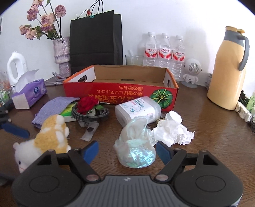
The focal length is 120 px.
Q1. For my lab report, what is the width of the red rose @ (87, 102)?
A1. 0.051 m

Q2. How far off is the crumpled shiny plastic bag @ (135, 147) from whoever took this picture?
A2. 0.146 m

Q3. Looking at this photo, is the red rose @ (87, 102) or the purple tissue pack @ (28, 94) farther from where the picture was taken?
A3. the purple tissue pack

